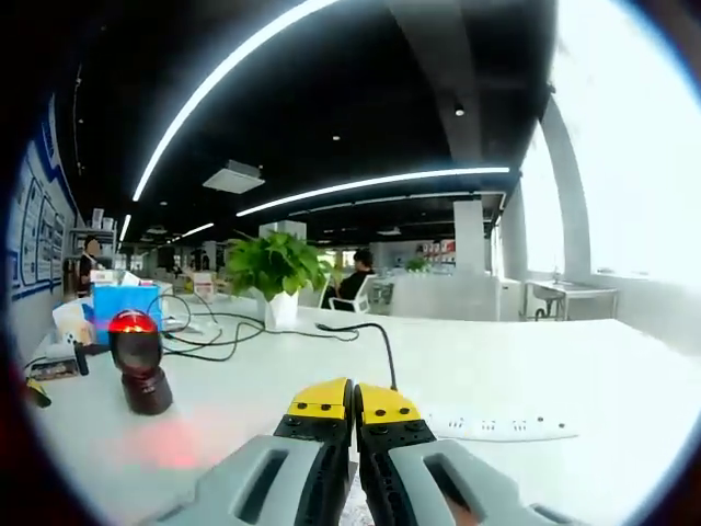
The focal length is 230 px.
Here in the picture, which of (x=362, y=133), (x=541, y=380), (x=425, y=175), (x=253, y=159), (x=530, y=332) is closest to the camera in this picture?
(x=541, y=380)

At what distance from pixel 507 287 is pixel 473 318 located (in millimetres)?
1912

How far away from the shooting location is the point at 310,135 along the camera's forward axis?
8.830 ft

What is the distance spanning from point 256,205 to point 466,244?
472.3 centimetres

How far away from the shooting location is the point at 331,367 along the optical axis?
0.41 meters

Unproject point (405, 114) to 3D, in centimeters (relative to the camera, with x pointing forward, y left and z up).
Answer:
(227.1, -48.9, 185.0)

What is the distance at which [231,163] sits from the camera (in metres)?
3.02

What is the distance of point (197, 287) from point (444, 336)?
3.899ft

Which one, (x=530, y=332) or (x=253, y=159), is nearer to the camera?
(x=530, y=332)

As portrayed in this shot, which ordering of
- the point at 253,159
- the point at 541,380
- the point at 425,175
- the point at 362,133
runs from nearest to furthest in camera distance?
the point at 541,380 < the point at 362,133 < the point at 253,159 < the point at 425,175

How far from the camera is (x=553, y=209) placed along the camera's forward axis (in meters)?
1.88

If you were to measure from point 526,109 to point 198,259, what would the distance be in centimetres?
687.4

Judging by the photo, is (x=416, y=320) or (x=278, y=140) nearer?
(x=416, y=320)

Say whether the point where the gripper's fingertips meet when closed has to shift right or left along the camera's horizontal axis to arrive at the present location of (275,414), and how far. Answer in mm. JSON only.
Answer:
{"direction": "left", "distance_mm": 127}

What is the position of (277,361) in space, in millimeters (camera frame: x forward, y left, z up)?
(427, 177, -184)

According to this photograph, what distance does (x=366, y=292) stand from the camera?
2.80 metres

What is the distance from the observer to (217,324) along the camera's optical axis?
2.123ft

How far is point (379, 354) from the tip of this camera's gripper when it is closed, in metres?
0.38

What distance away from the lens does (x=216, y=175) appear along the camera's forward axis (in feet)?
10.24

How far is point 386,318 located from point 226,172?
3.70m

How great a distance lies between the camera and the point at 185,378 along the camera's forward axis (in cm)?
28.2

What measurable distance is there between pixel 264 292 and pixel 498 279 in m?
0.83

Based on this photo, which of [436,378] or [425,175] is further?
[425,175]

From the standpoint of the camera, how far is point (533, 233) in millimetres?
2692

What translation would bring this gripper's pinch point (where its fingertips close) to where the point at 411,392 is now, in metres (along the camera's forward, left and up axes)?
(0.186, -0.060, -0.130)

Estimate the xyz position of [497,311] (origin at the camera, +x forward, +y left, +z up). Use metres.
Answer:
(0.747, -0.490, -0.151)

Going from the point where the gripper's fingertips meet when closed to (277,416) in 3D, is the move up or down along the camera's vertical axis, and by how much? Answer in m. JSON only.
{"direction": "down", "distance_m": 0.132}
